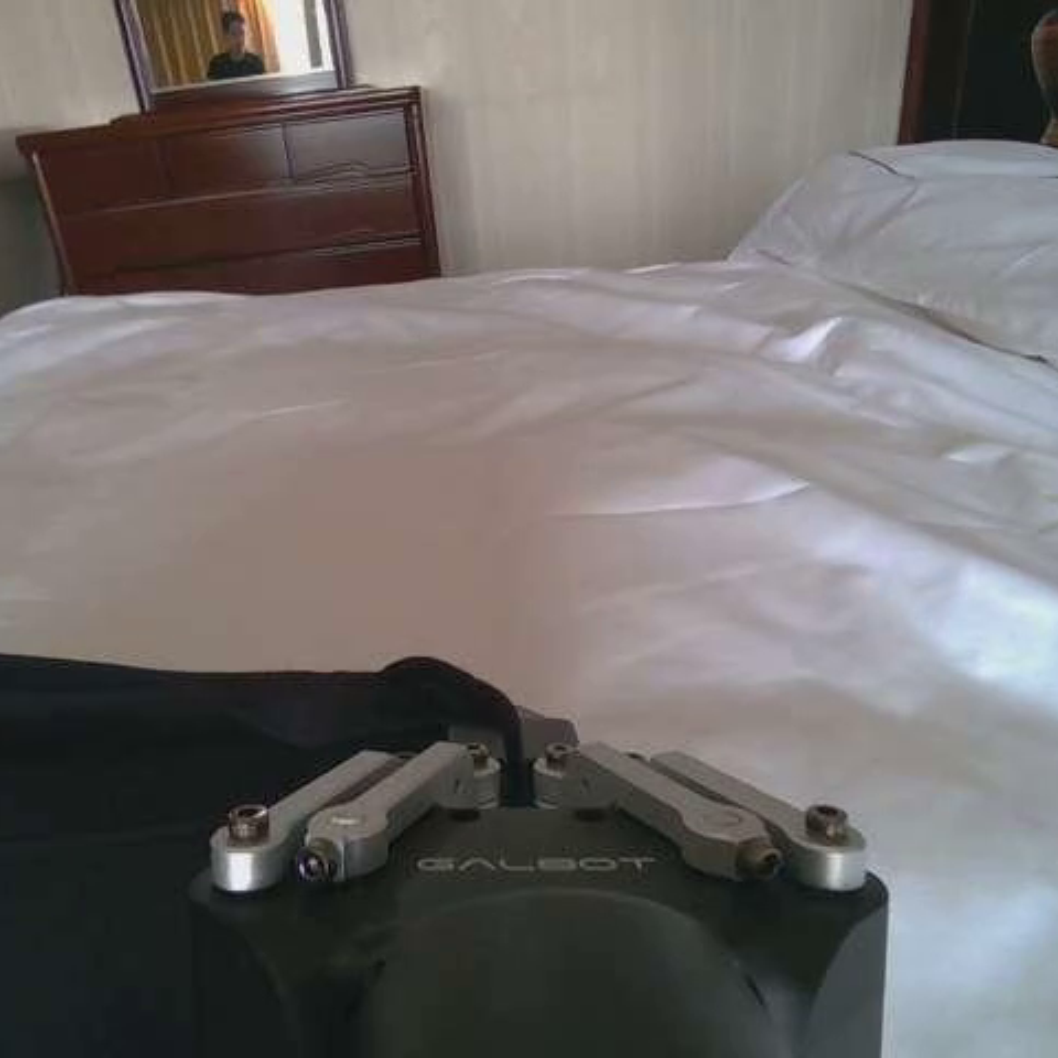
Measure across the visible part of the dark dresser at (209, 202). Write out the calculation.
Real span ≈ 113.5 cm
Edges: (50, 218), (429, 180)
Span in pixels = √((429 - 50)² + (218 - 180)²) = 381 px
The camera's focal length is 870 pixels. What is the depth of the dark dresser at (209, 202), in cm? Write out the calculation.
Distance from the camera = focal length × real span / span in pixels = 870 × 113.5 / 381 = 259.2 cm
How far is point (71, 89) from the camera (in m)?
2.821
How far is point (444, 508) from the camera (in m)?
0.512
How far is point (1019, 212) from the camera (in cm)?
72.4
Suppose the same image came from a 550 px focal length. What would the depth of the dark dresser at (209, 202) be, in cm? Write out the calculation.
Distance from the camera = focal length × real span / span in pixels = 550 × 113.5 / 381 = 163.8 cm
